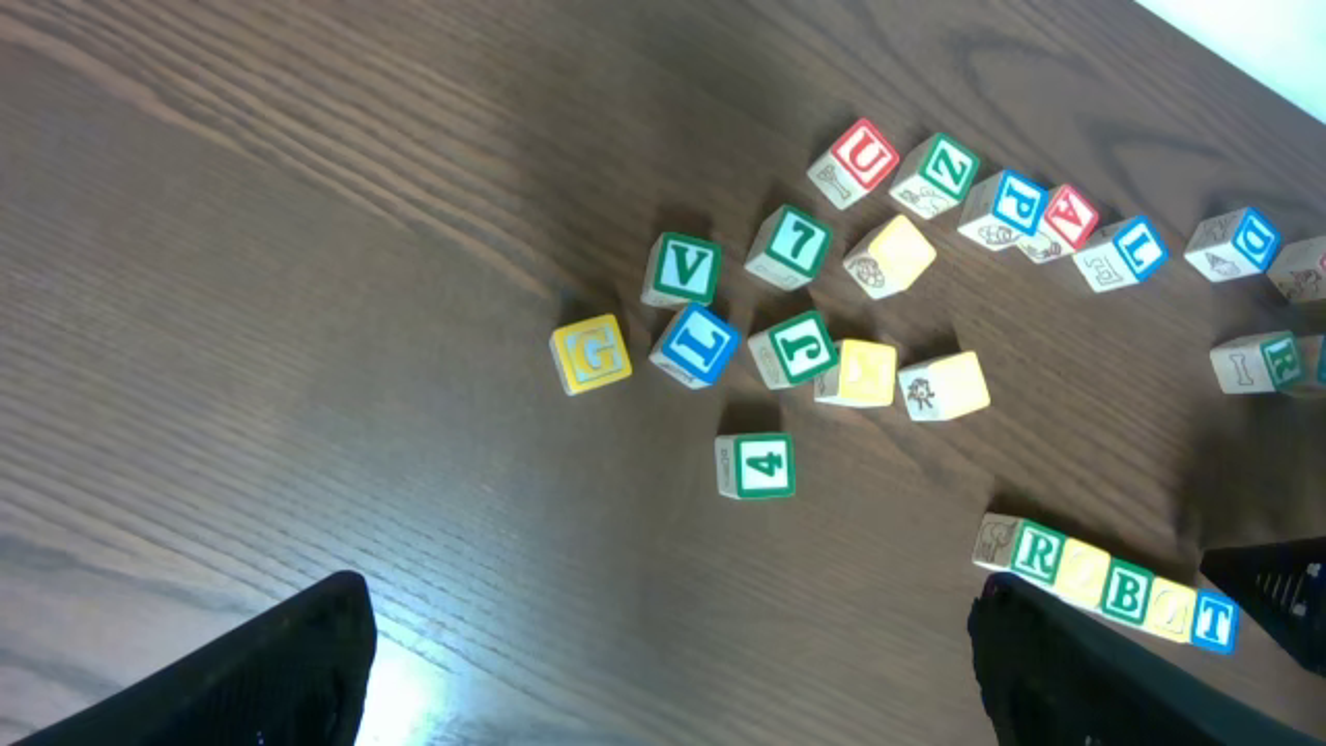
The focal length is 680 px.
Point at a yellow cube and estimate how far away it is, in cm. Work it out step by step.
Pixel: (1171, 604)
Edges: (1164, 637), (1177, 584)
Span in the image = sqrt((1177 - 1164)^2 + (637 - 584)^2) = 55 px
Physical span ≈ 3.0 cm
Depth = focal length * physical span / span in the image = 680 * 3.0 / 55 = 37.1 cm
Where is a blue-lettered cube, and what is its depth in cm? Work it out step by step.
Pixel: (693, 353)
Edges: (675, 378), (715, 318)
Span in the image = sqrt((715 - 675)^2 + (378 - 318)^2) = 72 px
Physical span ≈ 3.5 cm
Depth = focal length * physical span / span in the image = 680 * 3.5 / 72 = 33.1 cm
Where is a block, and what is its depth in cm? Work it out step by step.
Pixel: (891, 257)
Edges: (861, 287), (918, 230)
Span in the image = sqrt((918 - 861)^2 + (287 - 230)^2) = 81 px
Physical span ≈ 4.1 cm
Depth = focal length * physical span / span in the image = 680 * 4.1 / 81 = 34.4 cm
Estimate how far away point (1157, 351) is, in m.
0.419
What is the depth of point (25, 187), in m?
0.292
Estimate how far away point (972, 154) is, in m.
0.366
